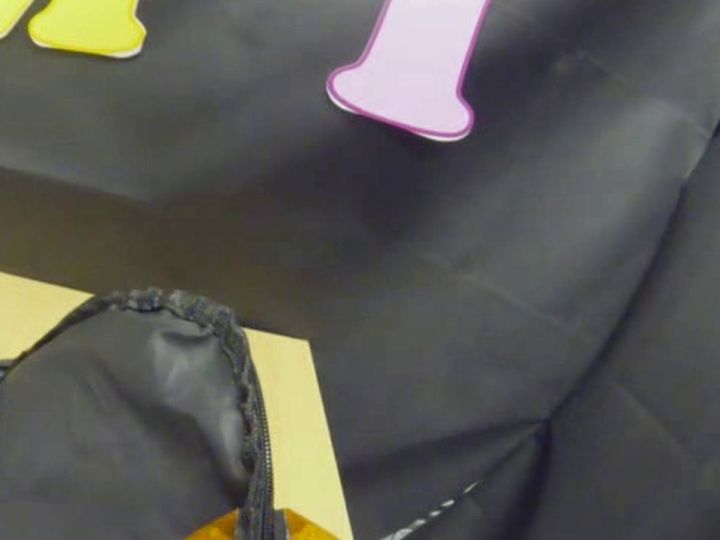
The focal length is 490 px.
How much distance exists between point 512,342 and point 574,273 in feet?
0.493

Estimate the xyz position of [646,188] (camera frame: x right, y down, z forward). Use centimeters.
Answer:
(42.7, -15.1, 63.4)

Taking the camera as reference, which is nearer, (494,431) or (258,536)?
(258,536)

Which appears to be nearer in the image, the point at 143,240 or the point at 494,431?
the point at 143,240

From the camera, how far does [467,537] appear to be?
0.788 metres

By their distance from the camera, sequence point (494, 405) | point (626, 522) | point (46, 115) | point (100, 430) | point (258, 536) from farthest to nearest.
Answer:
1. point (494, 405)
2. point (626, 522)
3. point (46, 115)
4. point (100, 430)
5. point (258, 536)

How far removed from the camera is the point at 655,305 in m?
0.650

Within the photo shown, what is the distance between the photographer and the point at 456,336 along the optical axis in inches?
27.96

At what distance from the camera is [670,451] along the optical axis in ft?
1.795

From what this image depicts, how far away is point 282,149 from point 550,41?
37.6 cm

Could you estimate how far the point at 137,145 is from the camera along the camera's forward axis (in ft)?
1.707

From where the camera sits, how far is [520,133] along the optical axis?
0.579 m

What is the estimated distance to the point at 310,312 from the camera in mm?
694

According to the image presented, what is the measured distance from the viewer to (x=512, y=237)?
0.645 m

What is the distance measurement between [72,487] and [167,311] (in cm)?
8.1

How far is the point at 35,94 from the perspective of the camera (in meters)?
0.466

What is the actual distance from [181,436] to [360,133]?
18.89 inches

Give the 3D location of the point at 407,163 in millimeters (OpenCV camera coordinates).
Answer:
(61, -146, 581)

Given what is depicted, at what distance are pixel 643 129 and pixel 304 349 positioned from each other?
635mm

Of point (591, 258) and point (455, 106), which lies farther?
point (591, 258)

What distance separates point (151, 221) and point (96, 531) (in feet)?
1.697

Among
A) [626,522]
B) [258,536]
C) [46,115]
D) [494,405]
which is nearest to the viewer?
[258,536]

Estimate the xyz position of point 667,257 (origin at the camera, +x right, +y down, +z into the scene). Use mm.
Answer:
(475, -44, 652)
